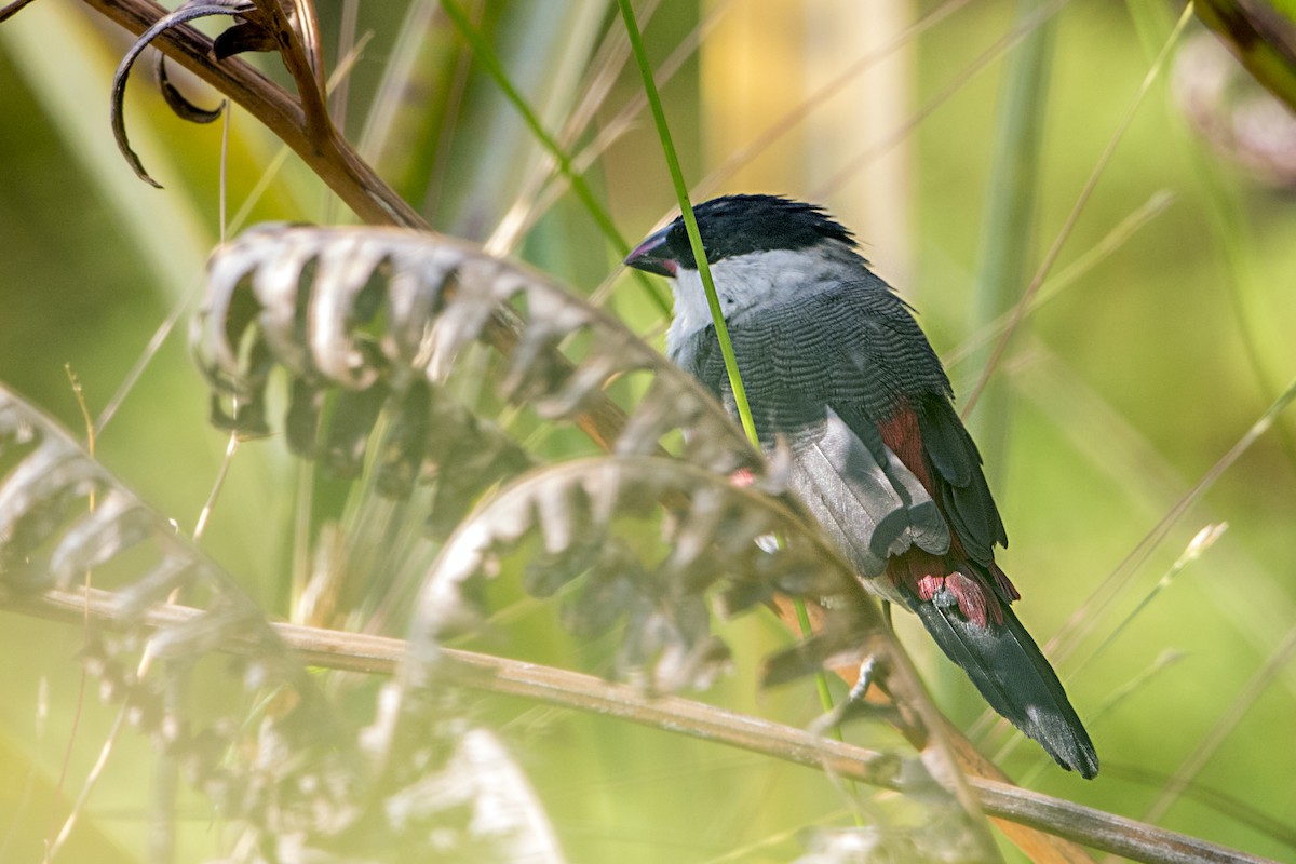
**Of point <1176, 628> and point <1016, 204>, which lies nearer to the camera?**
Point <1016, 204>

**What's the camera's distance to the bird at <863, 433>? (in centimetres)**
About 25.8 centimeters

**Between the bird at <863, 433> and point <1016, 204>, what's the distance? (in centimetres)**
About 3.9 centimeters

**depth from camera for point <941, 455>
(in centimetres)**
About 25.7 centimeters

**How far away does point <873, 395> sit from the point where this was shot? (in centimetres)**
About 26.1 centimeters

